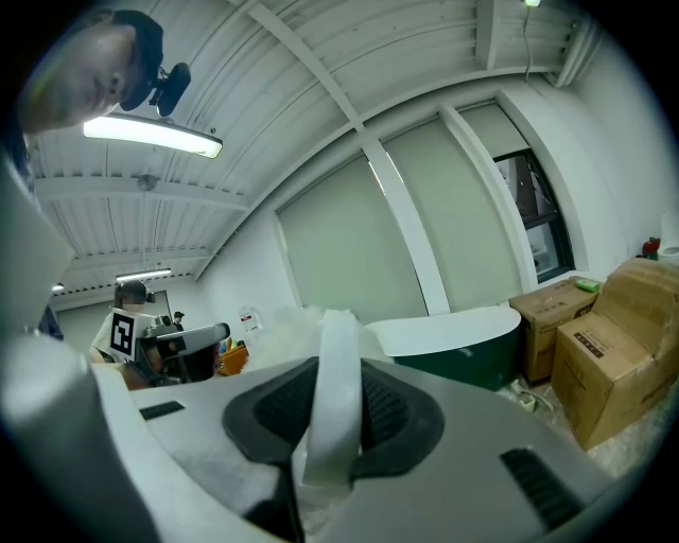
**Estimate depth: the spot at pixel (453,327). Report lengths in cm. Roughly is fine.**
119 centimetres from the camera.

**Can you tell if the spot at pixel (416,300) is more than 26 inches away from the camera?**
Yes.

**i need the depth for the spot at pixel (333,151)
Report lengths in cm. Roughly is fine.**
About 157 centimetres from the camera.

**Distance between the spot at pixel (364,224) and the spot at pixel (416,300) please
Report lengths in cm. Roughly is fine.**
Best guess: 100 centimetres.

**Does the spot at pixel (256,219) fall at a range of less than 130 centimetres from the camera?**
No.

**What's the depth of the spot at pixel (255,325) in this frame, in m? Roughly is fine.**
Estimated at 2.43 metres.

